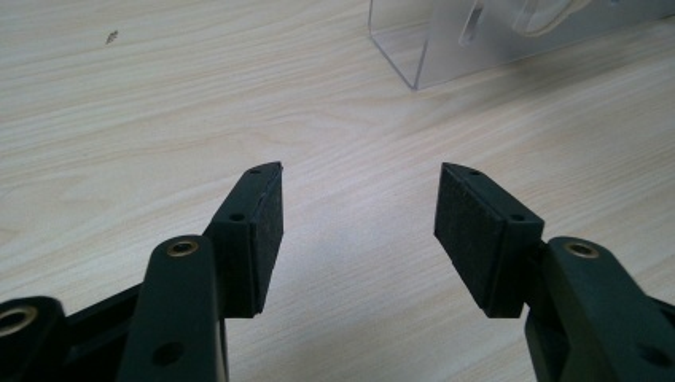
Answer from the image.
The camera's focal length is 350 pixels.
What's the length of the vector from the surface at 139,190 to the surface at 179,199?
Approx. 2.2 cm.
Compute the depth of the surface at 650,53 in camera coordinates.
Approx. 24.8 cm.
checking depth order, the surface at 139,190 or the surface at 497,296 nearer the camera?
The surface at 497,296.
